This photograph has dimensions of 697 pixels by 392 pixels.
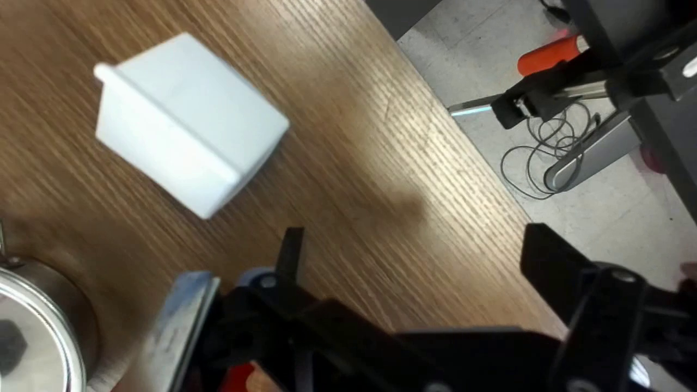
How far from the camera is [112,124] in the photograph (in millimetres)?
107

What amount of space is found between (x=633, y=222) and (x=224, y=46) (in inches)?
46.94

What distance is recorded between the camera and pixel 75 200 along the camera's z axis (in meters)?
0.19

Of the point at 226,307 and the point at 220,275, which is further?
the point at 220,275

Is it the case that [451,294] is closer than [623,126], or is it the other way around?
[451,294]

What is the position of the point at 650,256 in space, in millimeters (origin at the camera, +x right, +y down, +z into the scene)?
(813, 161, 1076)

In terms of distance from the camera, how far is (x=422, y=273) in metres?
0.22

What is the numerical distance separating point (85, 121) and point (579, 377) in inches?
8.35

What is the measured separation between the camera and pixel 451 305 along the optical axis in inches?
8.82

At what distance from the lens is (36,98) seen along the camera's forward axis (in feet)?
0.60

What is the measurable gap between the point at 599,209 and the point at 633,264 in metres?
0.19

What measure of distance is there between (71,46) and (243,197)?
10.3 cm

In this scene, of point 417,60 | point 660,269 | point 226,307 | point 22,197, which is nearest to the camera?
point 226,307

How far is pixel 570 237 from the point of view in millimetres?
1039

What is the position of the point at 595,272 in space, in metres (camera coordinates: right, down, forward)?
(0.076, 0.023, 0.123)

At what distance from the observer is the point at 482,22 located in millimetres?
956

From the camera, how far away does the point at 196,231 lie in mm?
200

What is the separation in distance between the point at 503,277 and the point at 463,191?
0.06 metres

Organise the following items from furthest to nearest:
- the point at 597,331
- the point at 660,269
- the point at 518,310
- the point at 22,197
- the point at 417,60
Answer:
the point at 660,269
the point at 417,60
the point at 518,310
the point at 22,197
the point at 597,331

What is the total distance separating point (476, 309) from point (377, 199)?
8.6cm

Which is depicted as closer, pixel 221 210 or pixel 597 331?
pixel 597 331

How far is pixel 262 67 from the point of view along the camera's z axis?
0.20 meters

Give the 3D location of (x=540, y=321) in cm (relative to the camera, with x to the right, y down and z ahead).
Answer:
(11.2, 7.3, 23.3)
